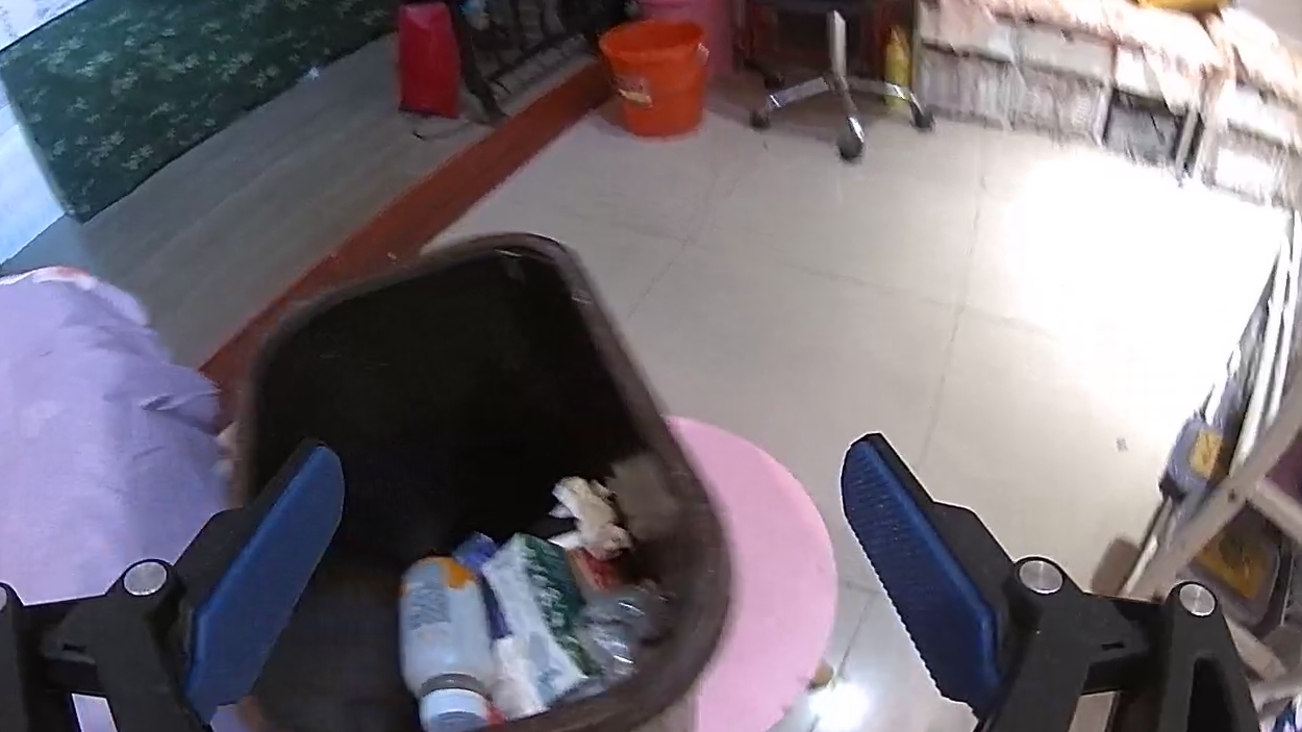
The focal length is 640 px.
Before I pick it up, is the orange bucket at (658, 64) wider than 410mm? No
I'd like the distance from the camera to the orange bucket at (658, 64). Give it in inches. Roughly 62.3in
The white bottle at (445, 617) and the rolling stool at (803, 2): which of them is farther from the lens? The rolling stool
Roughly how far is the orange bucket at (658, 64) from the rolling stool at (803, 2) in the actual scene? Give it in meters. Roughly 0.414m
